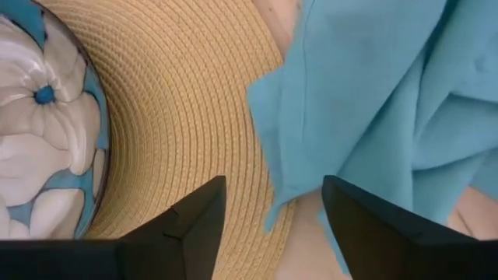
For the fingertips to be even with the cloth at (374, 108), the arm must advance 0.059m.
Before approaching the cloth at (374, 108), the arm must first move 0.068m to the right and 0.020m up.
